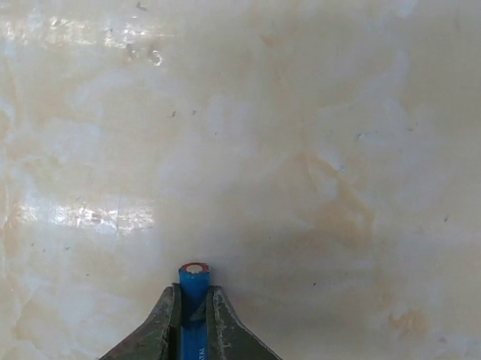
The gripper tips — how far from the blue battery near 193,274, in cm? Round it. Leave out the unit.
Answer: 1
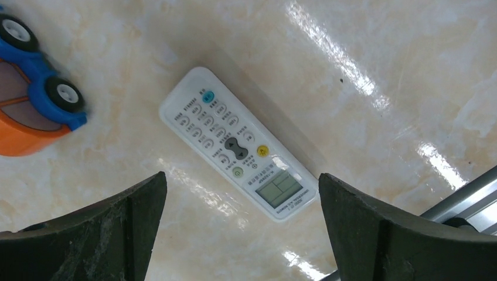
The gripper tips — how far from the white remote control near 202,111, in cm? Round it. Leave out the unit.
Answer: 6
